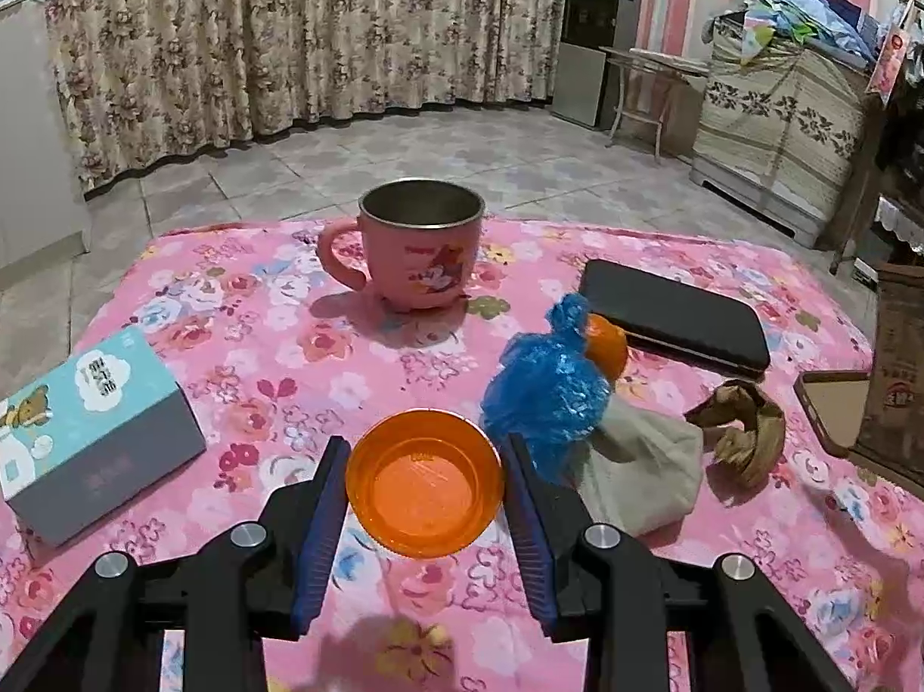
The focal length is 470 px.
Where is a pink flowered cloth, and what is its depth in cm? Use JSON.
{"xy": [288, 353], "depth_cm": 27.9}
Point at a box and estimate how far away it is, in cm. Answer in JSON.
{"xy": [95, 432], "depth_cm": 16.7}
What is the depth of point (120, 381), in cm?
19.2
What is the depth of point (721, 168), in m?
1.781
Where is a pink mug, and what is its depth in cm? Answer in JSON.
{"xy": [417, 247], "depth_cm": 26.8}
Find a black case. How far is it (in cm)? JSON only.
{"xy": [674, 315], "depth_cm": 29.8}
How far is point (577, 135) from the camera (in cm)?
231.0
